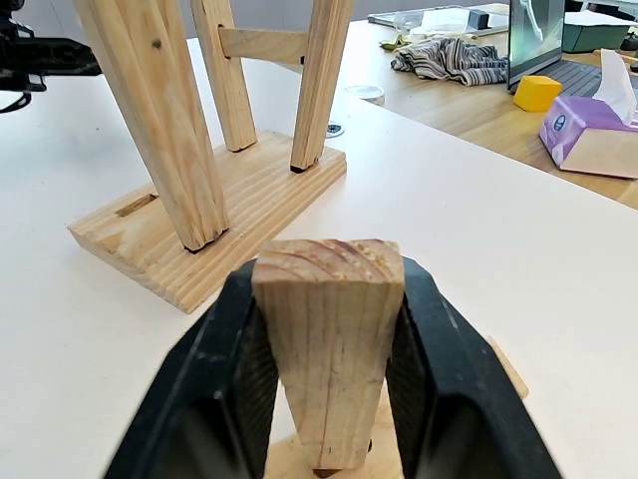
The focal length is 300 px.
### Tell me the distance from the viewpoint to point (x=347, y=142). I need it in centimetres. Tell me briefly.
The camera is separated from point (x=347, y=142) by 42.4 centimetres.

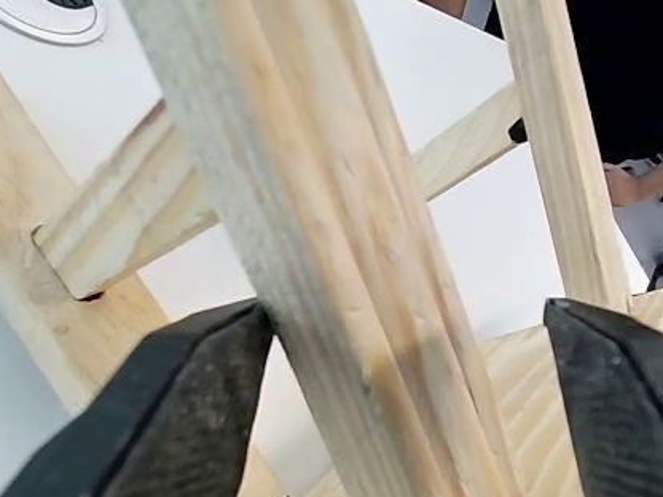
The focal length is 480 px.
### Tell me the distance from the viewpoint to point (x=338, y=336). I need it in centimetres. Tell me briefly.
The camera is separated from point (x=338, y=336) by 8.6 centimetres.

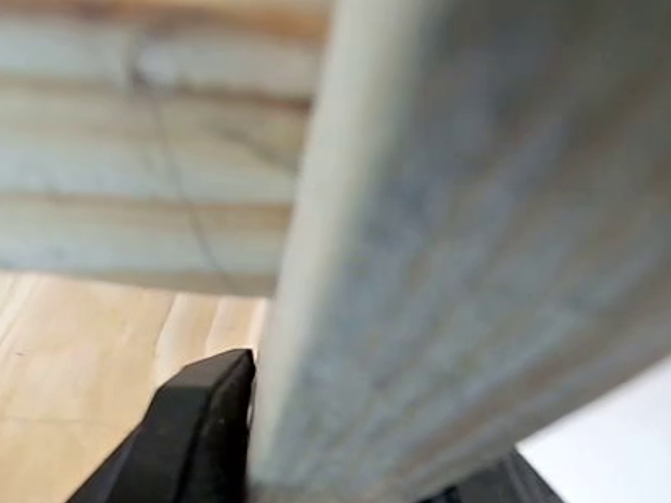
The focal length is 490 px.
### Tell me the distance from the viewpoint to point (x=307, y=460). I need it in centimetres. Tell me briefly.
The camera is separated from point (x=307, y=460) by 6.0 centimetres.

